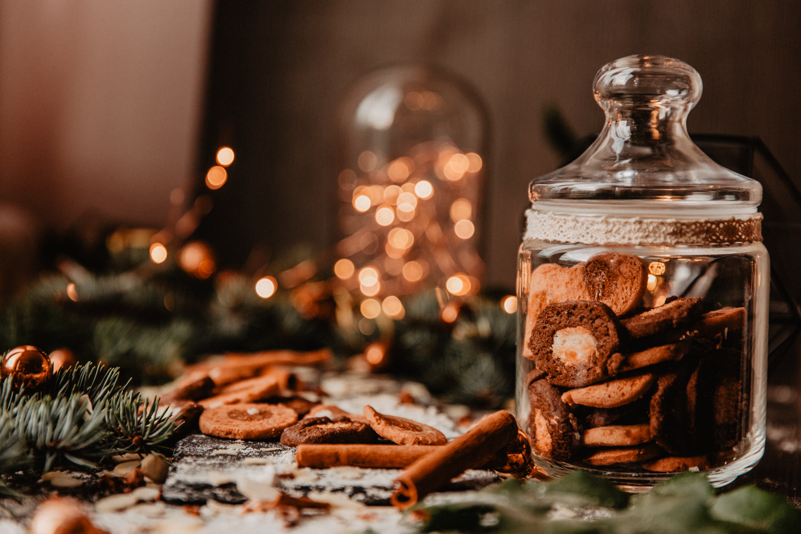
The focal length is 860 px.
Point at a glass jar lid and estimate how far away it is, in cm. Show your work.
Position in the image: (645, 151)
Edge pixels: (533, 180), (758, 182)
Size in pixels = √((758 - 533)² + (182 - 180)²) = 225 px
Real size ≈ 10.2 cm
Distance from the camera = focal length × real size / size in pixels = 860 × 10.2 / 225 = 39.0 cm
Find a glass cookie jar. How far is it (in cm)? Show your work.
Position in the image: (644, 295)
Edge pixels: (644, 55), (644, 487)
Size in pixels = 487 - 55 = 432 px
Real size ≈ 19.4 cm
Distance from the camera = focal length × real size / size in pixels = 860 × 19.4 / 432 = 38.6 cm
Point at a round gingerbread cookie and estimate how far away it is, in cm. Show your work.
Position in the image: (247, 420)
Edge pixels: (198, 423), (297, 418)
Size in pixels = √((297 - 198)² + (423 - 418)²) = 99 px
Real size ≈ 5.2 cm
Distance from the camera = focal length × real size / size in pixels = 860 × 5.2 / 99 = 45.2 cm
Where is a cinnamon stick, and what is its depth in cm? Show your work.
Position in the image: (361, 455)
Edge pixels: (297, 456), (443, 445)
Size in pixels = √((443 - 297)² + (456 - 445)²) = 146 px
Real size ≈ 6.8 cm
Distance from the camera = focal length × real size / size in pixels = 860 × 6.8 / 146 = 40.1 cm
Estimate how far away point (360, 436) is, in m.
0.42
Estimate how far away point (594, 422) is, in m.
0.38
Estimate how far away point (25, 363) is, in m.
0.41
